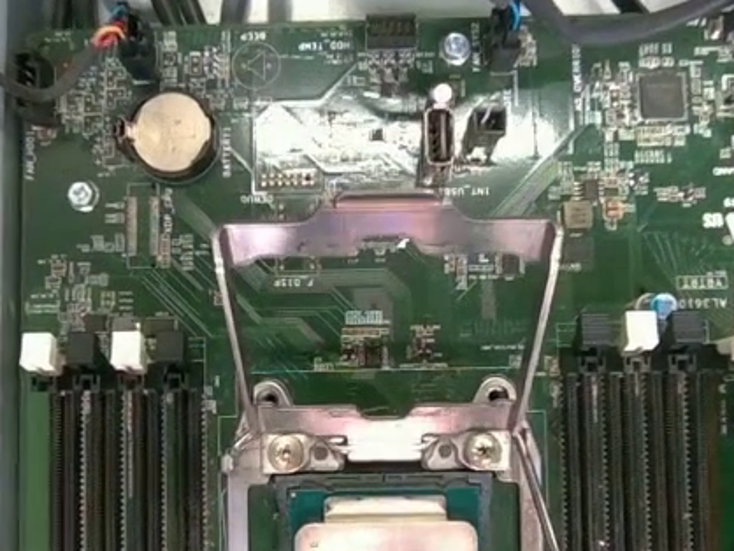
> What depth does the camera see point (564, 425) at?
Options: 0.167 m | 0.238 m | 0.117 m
0.167 m
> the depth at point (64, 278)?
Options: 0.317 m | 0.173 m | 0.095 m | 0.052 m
0.173 m
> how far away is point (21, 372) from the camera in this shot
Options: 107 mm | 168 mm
168 mm
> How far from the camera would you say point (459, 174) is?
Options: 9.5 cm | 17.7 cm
17.7 cm
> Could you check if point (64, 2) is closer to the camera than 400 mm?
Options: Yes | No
Yes
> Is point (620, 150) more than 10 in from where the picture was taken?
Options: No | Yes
No
